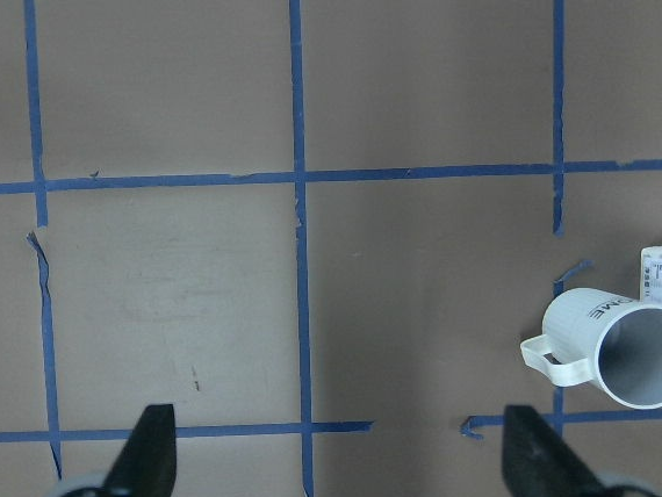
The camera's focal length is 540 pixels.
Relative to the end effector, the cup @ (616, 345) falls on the right.
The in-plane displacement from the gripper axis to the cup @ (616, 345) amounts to 286 mm to the right and 93 mm down.
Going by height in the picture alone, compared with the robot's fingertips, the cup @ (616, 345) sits higher.
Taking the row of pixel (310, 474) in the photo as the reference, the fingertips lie above it.
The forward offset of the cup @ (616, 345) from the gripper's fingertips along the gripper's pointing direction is 335 mm.
